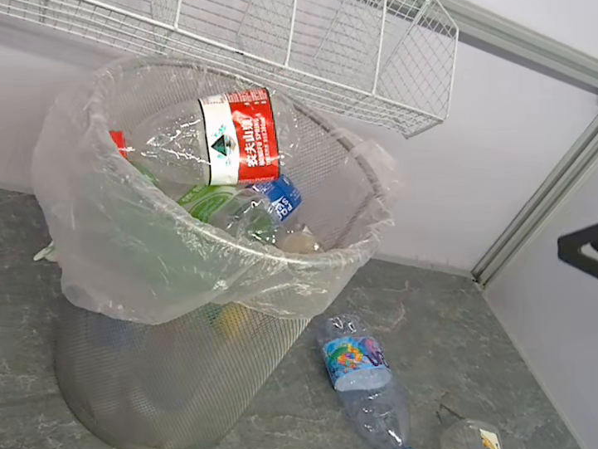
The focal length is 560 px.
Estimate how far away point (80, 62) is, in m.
0.673
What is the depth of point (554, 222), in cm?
98.0
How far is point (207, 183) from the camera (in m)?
0.494
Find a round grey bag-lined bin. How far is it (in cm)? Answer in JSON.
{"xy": [188, 306], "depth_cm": 37.6}
